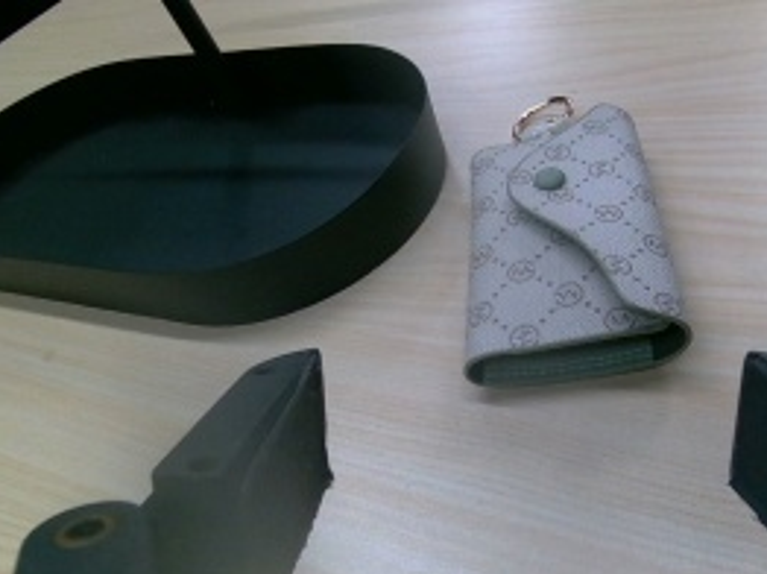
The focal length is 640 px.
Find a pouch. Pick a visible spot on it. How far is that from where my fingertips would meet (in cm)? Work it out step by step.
Where the fingertips would meet: pixel (523, 388), depth ≈ 11.2 cm
Pouch: pixel (572, 265), depth ≈ 19.1 cm
Ahead = object depth − fingertip depth = 19.1 − 11.2 = 7.9 cm
Right of the fingertips ≈ 2.1 cm
Down from the fingertips ≈ -3.2 cm
Straight-line distance = √(ahead² + right² + down²) = √(7.9² + 2.1² + (-3.2)²) = 8.8 cm
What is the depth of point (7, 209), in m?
0.356
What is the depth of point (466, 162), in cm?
27.5
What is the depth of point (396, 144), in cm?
29.1
